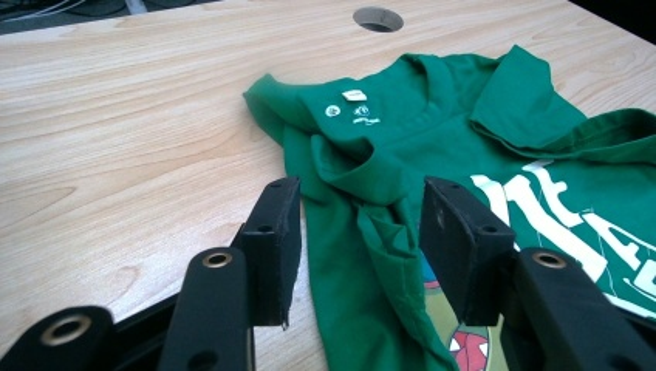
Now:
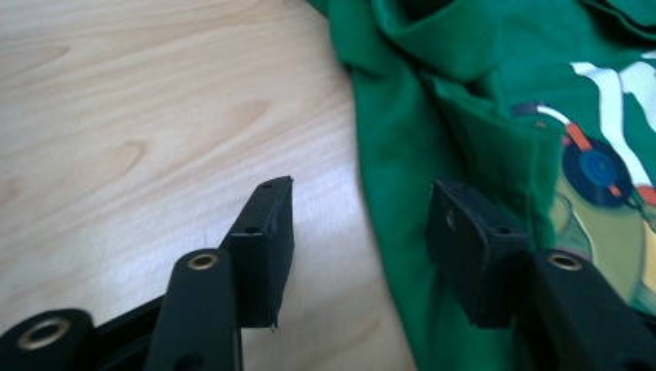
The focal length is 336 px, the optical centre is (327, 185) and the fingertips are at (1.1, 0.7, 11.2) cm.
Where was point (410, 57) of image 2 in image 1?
[343, 192]
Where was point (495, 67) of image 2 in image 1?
[405, 195]
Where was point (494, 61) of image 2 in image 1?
[403, 191]
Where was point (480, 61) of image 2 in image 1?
[392, 192]
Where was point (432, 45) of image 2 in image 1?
[354, 187]
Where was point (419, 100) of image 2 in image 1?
[349, 224]
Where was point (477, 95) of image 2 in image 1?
[394, 216]
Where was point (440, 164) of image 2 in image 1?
[367, 275]
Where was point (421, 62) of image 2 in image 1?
[351, 195]
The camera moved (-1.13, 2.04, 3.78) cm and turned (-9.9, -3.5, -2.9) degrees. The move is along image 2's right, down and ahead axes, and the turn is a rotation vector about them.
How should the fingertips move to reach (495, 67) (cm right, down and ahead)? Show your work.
In image 1: (405, 195)
Lens distortion: small
With the camera's turn undone = (405, 195) rotated by (9.9, 3.5, 2.9) degrees = (429, 141)
Parallax in y = 141 - 67 = 74 px
Pixels from centre = 141 - 185 = -44 px
Depth = (focal length · move down - pixels from centre · move ahead) / parallax = (336 · 2.04 - (-44) · 3.78) / 74 = (685.44 - (-166.32)) / 74 = 851.76 / 74 = 11.5 cm
Right of the camera = (x - centre x) · depth / focal length = (495 - 327) · 11.5 / 336 = 5.8 cm
Down from the camera = (y - centre y) · depth / focal length = (67 - 185) · 11.5 / 336 = -4.0 cm
Offset = (right, down, depth) - fingertips = (5.8, -4.0, 11.5) - (1.1, 0.7, 11.2) = (4.7, -4.7, 0.3) cm
Is that point where the fingertips would close? no
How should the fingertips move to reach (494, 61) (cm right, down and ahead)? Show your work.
In image 1: (403, 191)
Lens distortion: small
With the camera's turn undone = (403, 191) rotated by (9.9, 3.5, 2.9) degrees = (427, 137)
Parallax in y = 137 - 61 = 76 px
Pixels from centre = 137 - 185 = -48 px
Depth = (focal length · move down - pixels from centre · move ahead) / parallax = (336 · 2.04 - (-48) · 3.78) / 76 = (685.44 - (-181.44)) / 76 = 866.88 / 76 = 11.4 cm
Right of the camera = (x - centre x) · depth / focal length = (494 - 327) · 11.4 / 336 = 5.7 cm
Down from the camera = (y - centre y) · depth / focal length = (61 - 185) · 11.4 / 336 = -4.2 cm
Offset = (right, down, depth) - fingertips = (5.7, -4.2, 11.4) - (1.1, 0.7, 11.2) = (4.6, -4.9, 0.2) cm
Is that point where the fingertips would close? no
